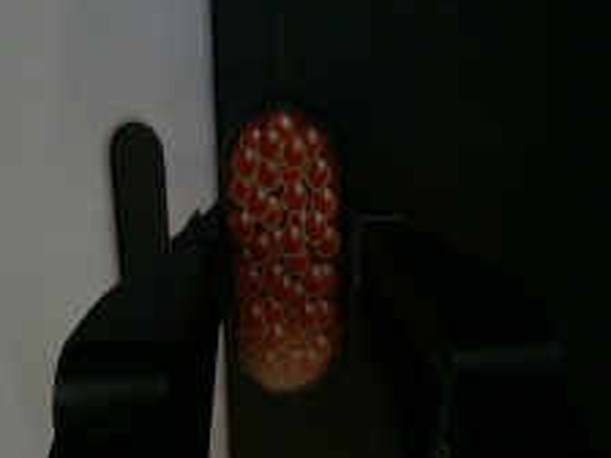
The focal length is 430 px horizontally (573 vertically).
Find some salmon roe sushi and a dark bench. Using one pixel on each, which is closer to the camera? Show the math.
Salmon roe sushi: at (282, 249), depth ≈ 12.5 cm
Dark bench: at (432, 145), depth ≈ 17.2 cm
Comparison: 12.5 < 17.2
Answer: salmon roe sushi
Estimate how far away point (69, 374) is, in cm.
7.1
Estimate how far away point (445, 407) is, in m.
0.075
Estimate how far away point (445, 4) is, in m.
0.162
